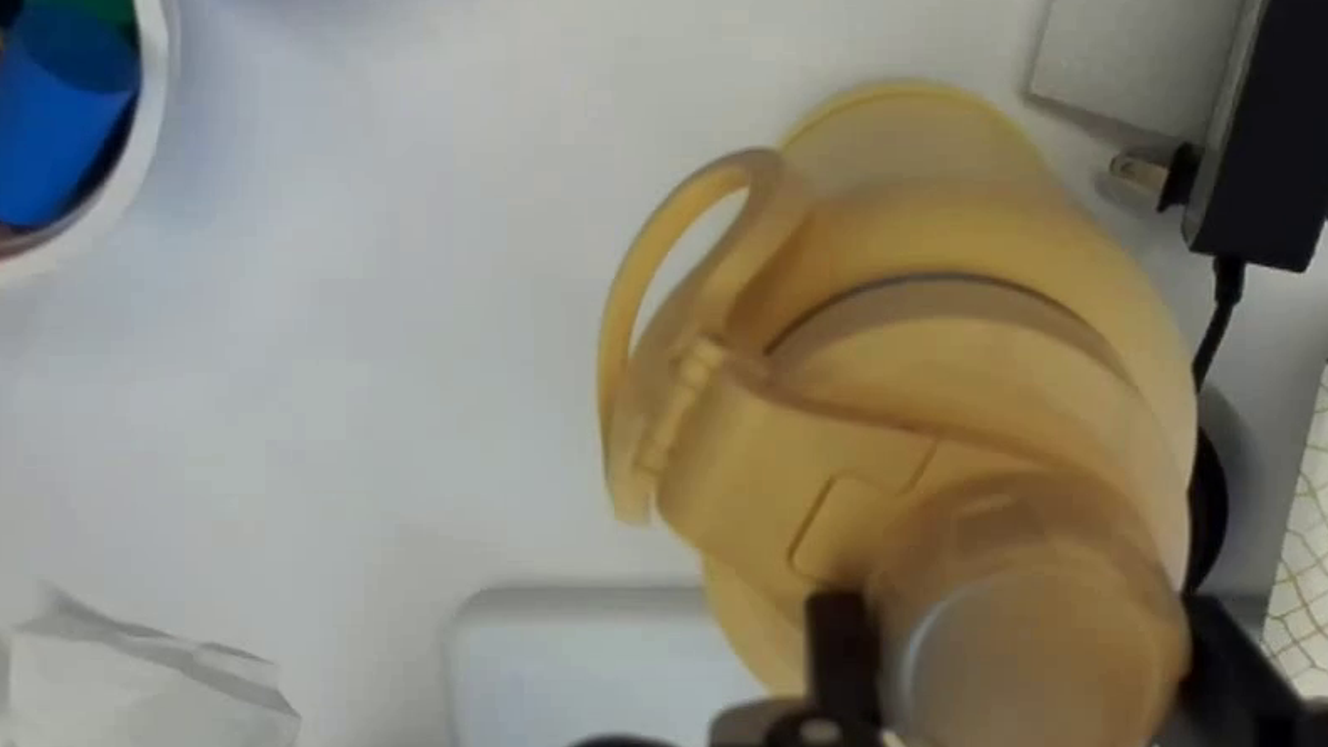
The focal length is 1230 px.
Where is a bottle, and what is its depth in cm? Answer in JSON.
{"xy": [899, 388], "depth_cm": 16.2}
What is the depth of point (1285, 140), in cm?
29.8
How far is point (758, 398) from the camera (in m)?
0.160
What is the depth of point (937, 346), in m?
0.162
